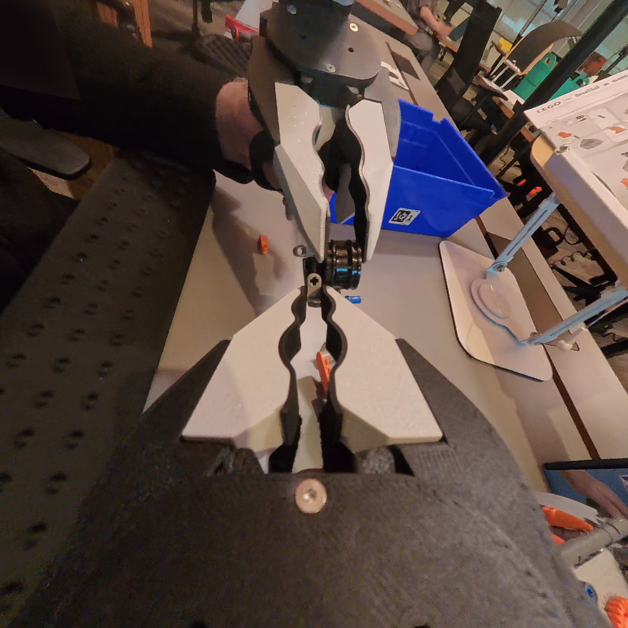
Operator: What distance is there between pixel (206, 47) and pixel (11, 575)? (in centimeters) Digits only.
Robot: 62.7
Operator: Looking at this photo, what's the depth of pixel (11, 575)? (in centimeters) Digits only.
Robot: 12.4
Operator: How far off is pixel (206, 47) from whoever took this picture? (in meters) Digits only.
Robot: 0.423
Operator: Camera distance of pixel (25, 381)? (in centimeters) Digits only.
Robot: 16.0
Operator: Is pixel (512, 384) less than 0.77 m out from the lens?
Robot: yes
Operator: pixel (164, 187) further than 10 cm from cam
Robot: yes
